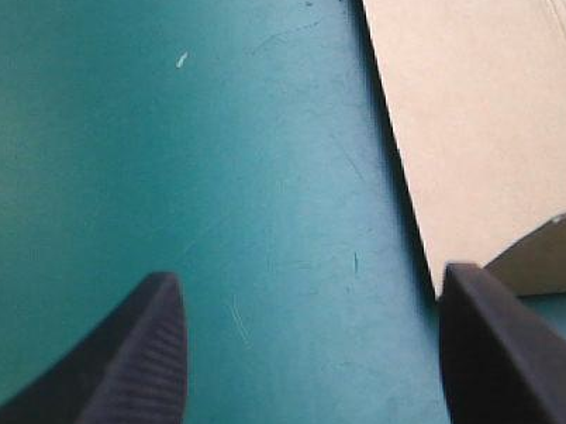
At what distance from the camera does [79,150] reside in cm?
31.9

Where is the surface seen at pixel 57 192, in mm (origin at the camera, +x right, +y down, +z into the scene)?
(-99, -9, 312)

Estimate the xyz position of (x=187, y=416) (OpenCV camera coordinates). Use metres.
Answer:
(-0.036, 0.076, 0.275)

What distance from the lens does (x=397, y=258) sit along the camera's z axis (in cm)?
29.4

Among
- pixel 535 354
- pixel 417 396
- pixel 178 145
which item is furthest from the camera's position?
pixel 178 145

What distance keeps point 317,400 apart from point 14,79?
0.672 ft

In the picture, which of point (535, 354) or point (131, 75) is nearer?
point (535, 354)

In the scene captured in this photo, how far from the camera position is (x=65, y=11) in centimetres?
34.9

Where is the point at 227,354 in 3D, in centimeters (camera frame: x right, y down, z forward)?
(-2.2, 5.5, 28.3)

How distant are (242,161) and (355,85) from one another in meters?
0.066

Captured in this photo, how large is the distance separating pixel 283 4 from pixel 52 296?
175mm

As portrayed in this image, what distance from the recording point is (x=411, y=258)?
11.57 inches

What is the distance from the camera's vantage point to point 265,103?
0.325m

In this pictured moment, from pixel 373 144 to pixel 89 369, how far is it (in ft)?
0.786

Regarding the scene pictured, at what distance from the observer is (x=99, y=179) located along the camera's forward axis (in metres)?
0.313

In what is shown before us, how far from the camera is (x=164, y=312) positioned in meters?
0.107

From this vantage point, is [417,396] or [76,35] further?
[76,35]

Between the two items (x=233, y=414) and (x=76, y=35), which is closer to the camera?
(x=233, y=414)

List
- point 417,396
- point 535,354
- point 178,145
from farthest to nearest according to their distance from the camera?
point 178,145 → point 417,396 → point 535,354

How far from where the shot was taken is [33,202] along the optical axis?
0.310 metres

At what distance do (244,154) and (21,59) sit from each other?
0.122 meters

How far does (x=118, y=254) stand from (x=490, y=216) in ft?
0.520

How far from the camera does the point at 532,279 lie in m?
0.262
